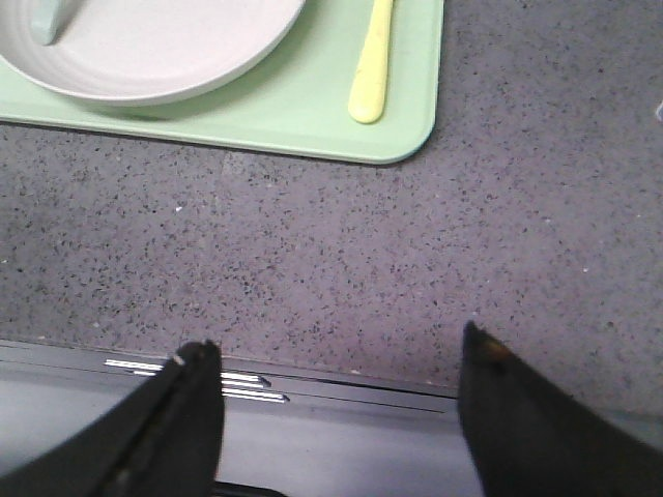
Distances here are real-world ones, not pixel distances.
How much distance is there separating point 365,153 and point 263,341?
12.5 cm

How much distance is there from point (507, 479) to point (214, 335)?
0.210 meters

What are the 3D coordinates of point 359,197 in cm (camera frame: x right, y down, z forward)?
(1.9, -2.4, 30.6)

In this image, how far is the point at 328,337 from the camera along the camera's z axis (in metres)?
0.276

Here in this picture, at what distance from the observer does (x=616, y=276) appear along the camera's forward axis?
0.932 ft

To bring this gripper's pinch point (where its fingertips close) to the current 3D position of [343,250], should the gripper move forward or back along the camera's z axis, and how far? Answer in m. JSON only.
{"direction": "forward", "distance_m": 0.177}

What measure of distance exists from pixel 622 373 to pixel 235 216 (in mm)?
226

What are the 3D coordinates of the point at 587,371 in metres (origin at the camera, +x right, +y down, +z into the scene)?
(0.134, 0.070, 0.267)

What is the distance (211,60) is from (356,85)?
0.099m

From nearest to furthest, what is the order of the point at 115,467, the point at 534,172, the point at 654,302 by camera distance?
the point at 115,467 < the point at 654,302 < the point at 534,172

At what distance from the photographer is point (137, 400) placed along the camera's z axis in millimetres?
87

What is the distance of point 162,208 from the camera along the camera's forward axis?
307mm

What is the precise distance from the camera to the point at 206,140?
315 millimetres

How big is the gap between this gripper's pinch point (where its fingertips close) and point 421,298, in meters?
0.173

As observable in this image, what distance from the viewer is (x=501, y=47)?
1.128 ft

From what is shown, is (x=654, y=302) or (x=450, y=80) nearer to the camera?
(x=654, y=302)

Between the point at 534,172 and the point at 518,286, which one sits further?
the point at 534,172

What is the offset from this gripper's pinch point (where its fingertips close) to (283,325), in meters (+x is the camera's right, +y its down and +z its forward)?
(-0.028, 0.017, 0.163)

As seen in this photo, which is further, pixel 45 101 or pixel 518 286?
pixel 45 101

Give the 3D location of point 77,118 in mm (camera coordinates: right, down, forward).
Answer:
(-159, -75, 326)

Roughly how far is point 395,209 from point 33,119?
0.235 metres

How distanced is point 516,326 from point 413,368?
0.060 metres

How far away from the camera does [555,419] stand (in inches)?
3.05

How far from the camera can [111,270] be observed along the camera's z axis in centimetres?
29.3

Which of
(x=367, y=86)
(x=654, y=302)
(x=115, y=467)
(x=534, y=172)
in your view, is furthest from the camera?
(x=367, y=86)

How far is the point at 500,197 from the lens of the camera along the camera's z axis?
0.303 m

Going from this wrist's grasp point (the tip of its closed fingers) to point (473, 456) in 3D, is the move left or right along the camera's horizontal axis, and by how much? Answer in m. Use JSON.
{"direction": "right", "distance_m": 0.027}
